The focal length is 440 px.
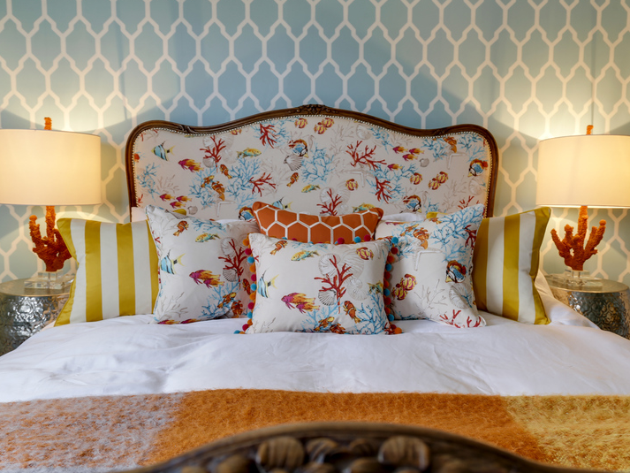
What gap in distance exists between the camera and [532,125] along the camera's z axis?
2.42 metres

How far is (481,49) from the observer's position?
2374 mm

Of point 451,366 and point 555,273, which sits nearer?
point 451,366

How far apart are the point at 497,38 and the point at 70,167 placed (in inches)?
88.5

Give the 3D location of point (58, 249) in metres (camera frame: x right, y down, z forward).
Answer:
(-1.18, 0.06, 2.05)

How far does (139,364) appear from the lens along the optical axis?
1.17 m

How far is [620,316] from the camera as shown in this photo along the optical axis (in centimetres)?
202

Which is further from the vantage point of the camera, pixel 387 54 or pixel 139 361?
pixel 387 54

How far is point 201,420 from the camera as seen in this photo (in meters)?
0.82

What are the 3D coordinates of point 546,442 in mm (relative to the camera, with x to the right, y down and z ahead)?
(377, 336, 713)

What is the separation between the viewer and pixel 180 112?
233 cm

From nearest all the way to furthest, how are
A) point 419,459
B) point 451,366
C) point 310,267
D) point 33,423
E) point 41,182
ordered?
point 419,459 < point 33,423 < point 451,366 < point 310,267 < point 41,182

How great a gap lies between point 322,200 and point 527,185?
3.83ft

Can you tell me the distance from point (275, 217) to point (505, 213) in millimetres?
1420

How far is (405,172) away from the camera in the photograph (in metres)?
2.28

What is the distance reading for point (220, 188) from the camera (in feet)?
7.43

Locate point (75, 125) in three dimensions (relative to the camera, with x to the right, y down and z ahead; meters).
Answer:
(-1.24, -0.58, 2.31)

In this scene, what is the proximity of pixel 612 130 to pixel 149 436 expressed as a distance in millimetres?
2744

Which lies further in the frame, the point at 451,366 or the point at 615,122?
the point at 615,122

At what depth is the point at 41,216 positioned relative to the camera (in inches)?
93.6

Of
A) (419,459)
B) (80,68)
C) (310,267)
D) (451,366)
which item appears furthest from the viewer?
(80,68)

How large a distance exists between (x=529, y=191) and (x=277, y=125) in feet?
4.73

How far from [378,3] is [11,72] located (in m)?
1.92
